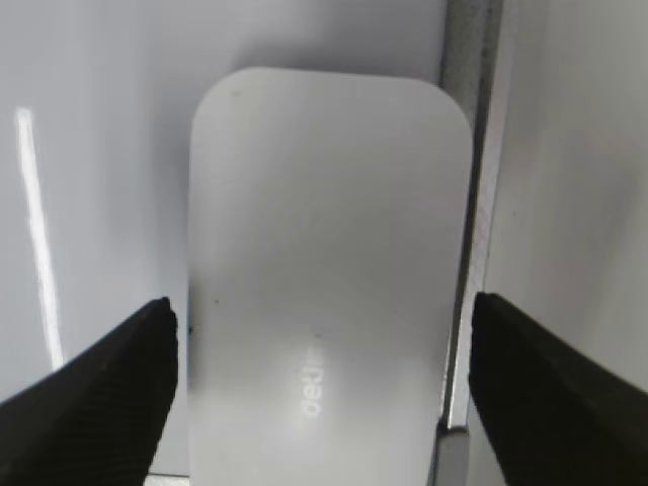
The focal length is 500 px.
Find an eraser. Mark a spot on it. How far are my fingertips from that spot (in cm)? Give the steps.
Where the fingertips would meet: at (321, 328), depth ≈ 12.1 cm
Eraser: at (324, 233), depth ≈ 11.5 cm
Forward = object depth - fingertip depth = 11.5 - 12.1 = -0.6 cm
Right of the fingertips ≈ 0.1 cm
Down from the fingertips ≈ -2.3 cm
Distance = √(forward² + right² + down²) = √((-0.6)² + 0.1² + (-2.3)²) = 2.4 cm
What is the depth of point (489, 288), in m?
0.157
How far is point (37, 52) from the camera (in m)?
0.140
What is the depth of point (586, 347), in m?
0.160
